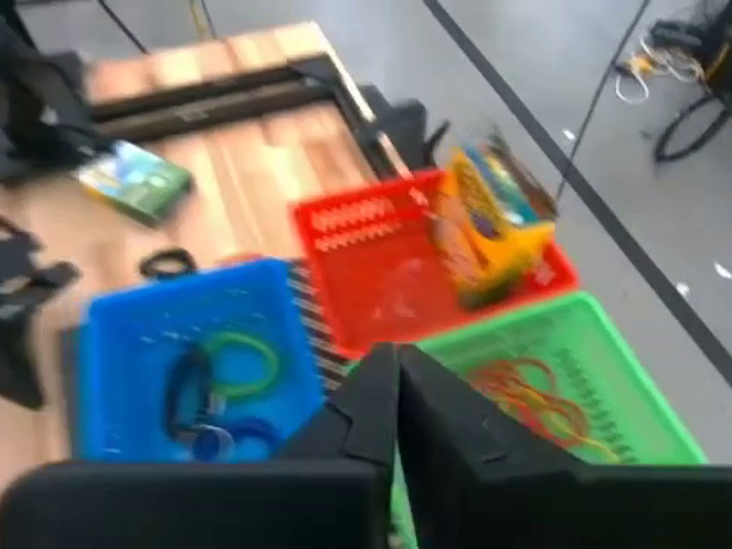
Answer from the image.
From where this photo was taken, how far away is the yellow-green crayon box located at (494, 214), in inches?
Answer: It's roughly 10.9 in from the lens.
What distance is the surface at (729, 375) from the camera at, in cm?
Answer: I'd estimate 141.1 cm.
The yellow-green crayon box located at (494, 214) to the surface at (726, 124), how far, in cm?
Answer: 230.5 cm or so.
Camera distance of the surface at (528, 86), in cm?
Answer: I'd say 209.6 cm.
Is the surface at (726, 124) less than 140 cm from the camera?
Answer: no
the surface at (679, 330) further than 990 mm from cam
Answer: yes
